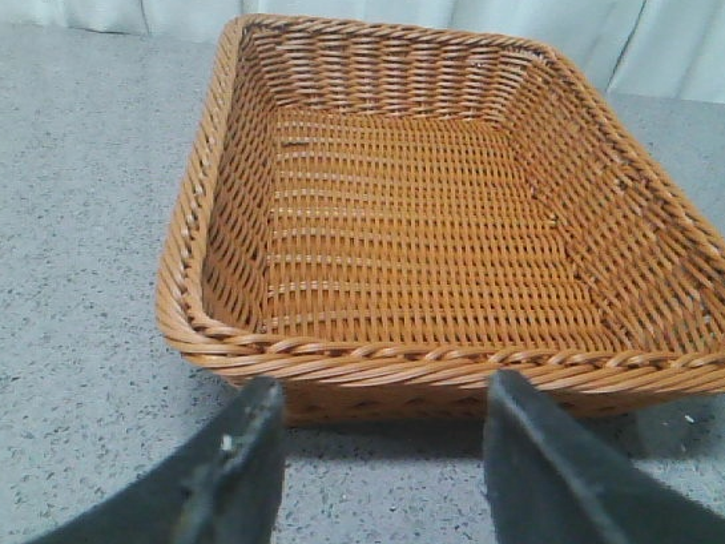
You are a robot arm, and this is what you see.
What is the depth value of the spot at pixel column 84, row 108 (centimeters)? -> 46.4 centimeters.
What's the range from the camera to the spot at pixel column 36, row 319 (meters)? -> 0.302 meters.
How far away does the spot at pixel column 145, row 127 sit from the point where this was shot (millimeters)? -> 455 millimeters.
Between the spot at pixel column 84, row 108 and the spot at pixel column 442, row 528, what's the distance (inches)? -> 14.8 inches.
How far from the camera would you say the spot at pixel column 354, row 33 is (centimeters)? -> 46.5 centimeters.
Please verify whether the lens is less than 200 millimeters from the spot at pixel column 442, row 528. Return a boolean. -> False
